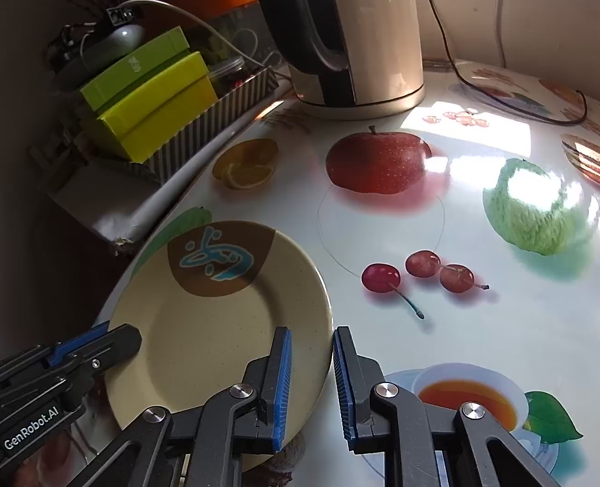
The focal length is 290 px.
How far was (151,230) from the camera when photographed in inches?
11.01

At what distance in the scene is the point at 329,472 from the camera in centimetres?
9.5

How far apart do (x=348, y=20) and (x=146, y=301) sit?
256 mm

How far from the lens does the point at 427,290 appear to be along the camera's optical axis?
135 mm

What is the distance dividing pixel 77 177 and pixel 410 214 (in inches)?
25.91

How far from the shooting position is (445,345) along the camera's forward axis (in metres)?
0.12

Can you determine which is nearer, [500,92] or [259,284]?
[259,284]

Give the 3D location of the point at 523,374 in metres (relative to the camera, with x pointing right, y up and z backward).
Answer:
(0.106, -0.060, -0.092)

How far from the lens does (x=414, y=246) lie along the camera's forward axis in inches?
5.99

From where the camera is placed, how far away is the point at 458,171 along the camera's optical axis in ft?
0.58

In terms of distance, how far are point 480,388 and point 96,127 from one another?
0.45 meters

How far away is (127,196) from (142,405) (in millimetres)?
264

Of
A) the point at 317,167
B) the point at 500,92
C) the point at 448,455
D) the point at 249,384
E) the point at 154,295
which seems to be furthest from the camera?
the point at 500,92

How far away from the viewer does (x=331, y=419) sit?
110 millimetres

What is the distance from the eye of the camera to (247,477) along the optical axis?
0.10m

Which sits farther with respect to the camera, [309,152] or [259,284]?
[309,152]

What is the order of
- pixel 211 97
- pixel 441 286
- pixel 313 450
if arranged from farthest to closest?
pixel 211 97 > pixel 441 286 > pixel 313 450

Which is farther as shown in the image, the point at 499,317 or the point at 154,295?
the point at 154,295

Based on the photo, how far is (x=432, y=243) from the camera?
0.490 feet

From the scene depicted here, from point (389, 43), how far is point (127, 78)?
0.946 ft

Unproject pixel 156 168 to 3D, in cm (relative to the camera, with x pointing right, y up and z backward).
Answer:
(-15.3, 8.2, -26.9)

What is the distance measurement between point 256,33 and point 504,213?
433 mm

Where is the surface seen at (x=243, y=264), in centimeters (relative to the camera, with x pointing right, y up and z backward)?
(-3.3, -1.2, -16.1)
